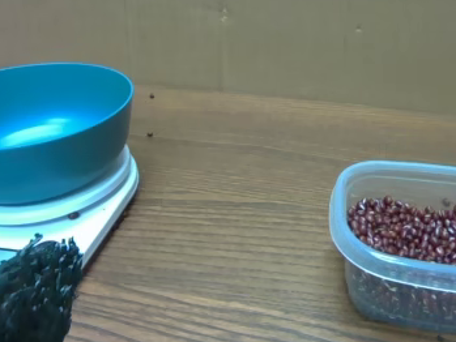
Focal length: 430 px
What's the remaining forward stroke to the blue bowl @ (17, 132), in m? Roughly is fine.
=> 0.29
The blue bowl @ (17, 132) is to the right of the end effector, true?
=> No
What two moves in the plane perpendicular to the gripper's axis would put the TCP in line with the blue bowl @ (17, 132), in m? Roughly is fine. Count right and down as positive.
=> -0.26, 0.12
